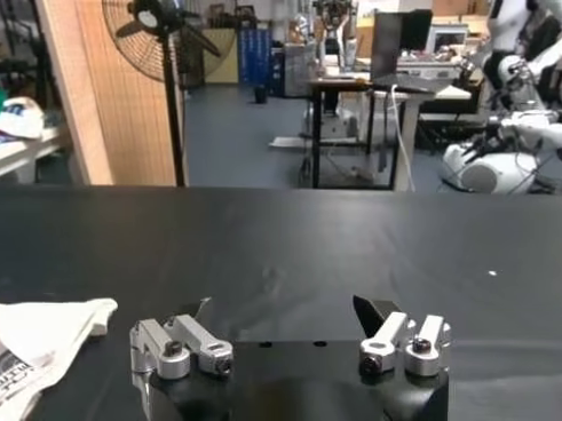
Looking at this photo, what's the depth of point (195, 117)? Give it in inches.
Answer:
183.2 inches
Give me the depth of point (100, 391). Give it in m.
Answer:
0.270 metres
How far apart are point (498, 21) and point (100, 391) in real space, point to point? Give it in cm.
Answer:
270.8 centimetres
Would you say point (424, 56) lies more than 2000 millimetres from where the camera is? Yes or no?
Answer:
Yes
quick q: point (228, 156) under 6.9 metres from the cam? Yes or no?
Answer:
Yes
